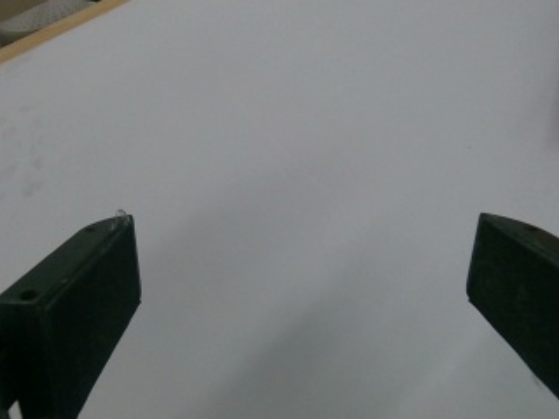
So how far away from us is the surface at column 425, row 37 in this picture, in centimetres? Roughly is fine. Answer in JSON.
Answer:
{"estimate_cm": 26}
how much further back is the surface at column 467, row 75 compared to the surface at column 93, row 309
(Unit: centimetres) Roughly is fine. Answer in JSON.
Answer:
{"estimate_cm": 15}
depth from camera for the surface at column 463, row 379
(Unit: centimetres) Roughly is fine. Answer in JSON.
Answer:
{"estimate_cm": 14}
Next, the distance between the surface at column 425, row 37 and the surface at column 463, row 379. (Unit: centimetres) Roughly is fine. Answer in JSON.
Answer:
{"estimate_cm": 21}
which is deeper the surface at column 338, row 322 or the surface at column 67, row 126
Answer in JSON.
Answer:
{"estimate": "surface at column 67, row 126"}
What distance is the surface at column 310, row 61 from the camera at, in centimetres? Roughly is fine. Answer in JSON.
Answer:
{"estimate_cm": 26}
